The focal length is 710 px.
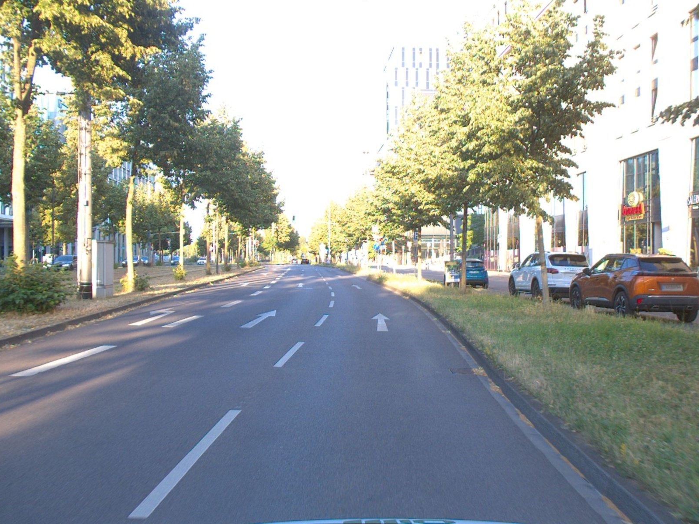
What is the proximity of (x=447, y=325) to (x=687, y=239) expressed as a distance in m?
23.4

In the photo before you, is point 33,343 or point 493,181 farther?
point 493,181

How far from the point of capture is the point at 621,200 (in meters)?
42.5

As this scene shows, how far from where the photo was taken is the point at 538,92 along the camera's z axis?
1531 centimetres

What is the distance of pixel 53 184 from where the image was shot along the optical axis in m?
46.2

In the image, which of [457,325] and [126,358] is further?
[457,325]

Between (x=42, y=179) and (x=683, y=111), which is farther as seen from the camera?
(x=42, y=179)

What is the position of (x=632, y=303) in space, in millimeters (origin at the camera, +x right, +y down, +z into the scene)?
(6469, 904, 16027)

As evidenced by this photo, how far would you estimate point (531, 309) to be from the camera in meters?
16.5

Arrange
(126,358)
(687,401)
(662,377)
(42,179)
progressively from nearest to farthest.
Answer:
(687,401)
(662,377)
(126,358)
(42,179)

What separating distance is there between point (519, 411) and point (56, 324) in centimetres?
977

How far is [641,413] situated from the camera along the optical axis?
626cm

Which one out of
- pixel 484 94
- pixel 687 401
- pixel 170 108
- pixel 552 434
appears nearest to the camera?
pixel 552 434

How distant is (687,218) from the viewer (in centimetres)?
3471

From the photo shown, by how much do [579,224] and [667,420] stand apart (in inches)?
1771

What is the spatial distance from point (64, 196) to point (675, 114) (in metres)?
51.7

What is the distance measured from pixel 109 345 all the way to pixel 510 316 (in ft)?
29.8

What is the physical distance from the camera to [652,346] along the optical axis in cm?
1065

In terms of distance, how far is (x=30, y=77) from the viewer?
15.5 meters

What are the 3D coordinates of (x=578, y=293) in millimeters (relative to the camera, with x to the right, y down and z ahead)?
(6236, 804, 19076)

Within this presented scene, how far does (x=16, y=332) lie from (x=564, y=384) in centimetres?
911

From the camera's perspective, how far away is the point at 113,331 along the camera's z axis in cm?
1395

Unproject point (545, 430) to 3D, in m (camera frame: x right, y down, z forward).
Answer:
(1.81, 1.48, 6.47)
